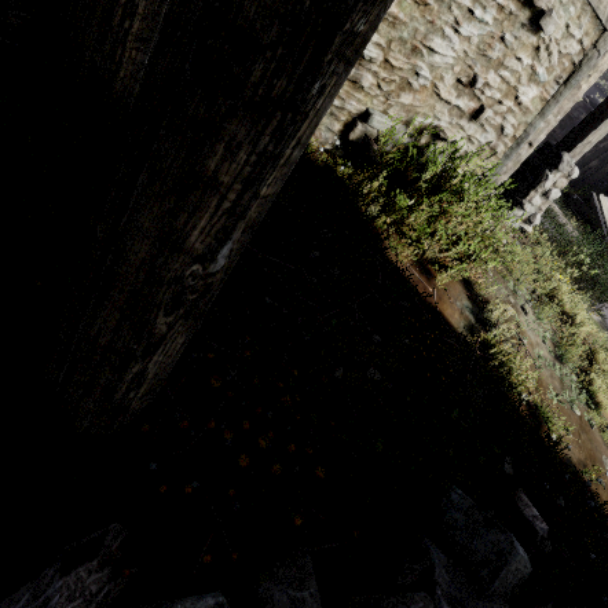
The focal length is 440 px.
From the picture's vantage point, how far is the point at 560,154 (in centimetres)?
588

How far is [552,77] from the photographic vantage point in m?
4.58

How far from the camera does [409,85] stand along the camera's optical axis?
13.0 ft

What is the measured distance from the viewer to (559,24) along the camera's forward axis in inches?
157

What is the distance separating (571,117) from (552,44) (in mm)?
14696

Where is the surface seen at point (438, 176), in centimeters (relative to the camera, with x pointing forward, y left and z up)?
(423, -137, 130)

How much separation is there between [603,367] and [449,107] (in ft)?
11.9

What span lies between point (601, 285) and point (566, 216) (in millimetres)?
4043

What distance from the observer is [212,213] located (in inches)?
46.0

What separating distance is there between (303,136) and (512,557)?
2.28m

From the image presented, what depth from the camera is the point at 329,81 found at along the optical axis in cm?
98

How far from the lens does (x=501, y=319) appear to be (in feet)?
13.6

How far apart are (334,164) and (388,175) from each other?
70 centimetres

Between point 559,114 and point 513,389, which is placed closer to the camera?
point 513,389

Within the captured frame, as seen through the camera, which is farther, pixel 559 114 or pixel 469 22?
pixel 559 114

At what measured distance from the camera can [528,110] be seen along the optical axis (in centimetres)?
487

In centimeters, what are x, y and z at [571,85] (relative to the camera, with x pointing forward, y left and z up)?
(471, -320, 261)

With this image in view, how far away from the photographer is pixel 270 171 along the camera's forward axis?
1122 mm

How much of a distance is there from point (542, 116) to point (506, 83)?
3.18ft

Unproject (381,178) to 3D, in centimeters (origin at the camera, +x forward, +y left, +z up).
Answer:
(420, -78, 126)
